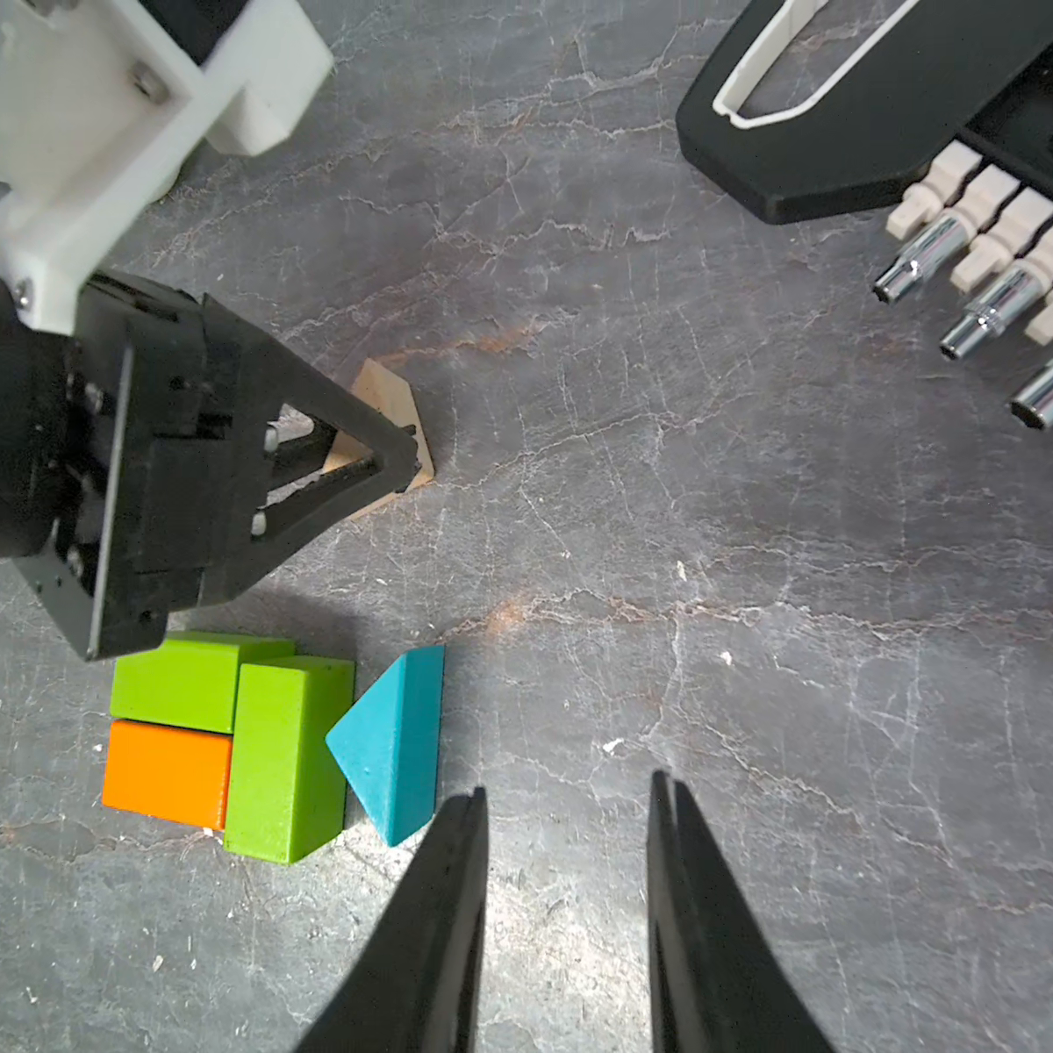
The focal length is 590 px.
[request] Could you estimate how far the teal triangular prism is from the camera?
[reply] 19.7 centimeters.
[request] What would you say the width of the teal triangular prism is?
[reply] 3.9 centimeters.
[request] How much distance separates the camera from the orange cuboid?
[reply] 22.3 centimeters.
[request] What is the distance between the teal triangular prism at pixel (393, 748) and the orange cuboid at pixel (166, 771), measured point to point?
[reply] 9.8 centimeters.
